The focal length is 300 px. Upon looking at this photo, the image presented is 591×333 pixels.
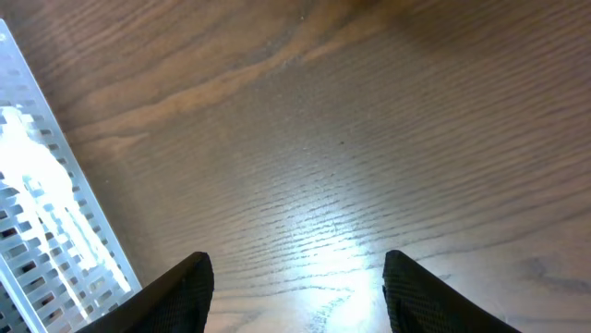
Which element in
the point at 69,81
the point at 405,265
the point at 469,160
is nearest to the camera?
the point at 405,265

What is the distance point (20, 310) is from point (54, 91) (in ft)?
0.58

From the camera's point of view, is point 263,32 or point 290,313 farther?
point 290,313

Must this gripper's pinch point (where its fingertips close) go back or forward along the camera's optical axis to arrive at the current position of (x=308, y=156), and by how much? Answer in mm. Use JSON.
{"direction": "forward", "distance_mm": 128}

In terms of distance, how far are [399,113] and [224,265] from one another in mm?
192

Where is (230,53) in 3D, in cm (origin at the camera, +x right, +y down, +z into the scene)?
(-4.5, -8.1, 21.7)

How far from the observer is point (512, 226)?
20.1 centimetres

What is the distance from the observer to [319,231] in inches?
9.28

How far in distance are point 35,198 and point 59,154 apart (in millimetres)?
47

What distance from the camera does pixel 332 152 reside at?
21.8 centimetres

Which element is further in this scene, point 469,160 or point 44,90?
point 44,90

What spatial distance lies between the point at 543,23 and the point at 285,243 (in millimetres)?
222

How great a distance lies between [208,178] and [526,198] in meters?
0.23

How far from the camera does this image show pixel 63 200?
9.86 inches

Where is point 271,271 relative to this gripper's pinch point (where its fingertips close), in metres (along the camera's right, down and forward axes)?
(-0.018, 0.056, 0.161)

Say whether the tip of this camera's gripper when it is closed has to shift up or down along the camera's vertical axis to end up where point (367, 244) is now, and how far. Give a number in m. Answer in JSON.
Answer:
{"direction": "down", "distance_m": 0.026}

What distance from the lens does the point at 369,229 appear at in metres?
0.23

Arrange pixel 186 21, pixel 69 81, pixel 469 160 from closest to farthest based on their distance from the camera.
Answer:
pixel 469 160
pixel 186 21
pixel 69 81

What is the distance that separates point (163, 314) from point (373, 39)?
18.9 centimetres

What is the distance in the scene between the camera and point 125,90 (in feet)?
0.81

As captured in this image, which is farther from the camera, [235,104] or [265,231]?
[265,231]

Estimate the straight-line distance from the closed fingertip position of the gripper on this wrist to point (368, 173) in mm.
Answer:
135

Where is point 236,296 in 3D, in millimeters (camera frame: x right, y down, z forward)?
(-51, 119, 271)

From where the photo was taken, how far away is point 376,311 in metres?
0.24

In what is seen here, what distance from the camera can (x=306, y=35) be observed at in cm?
20.2

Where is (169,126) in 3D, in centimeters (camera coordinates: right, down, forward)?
(-10.1, -3.2, 24.4)

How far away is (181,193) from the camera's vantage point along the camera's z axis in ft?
0.84
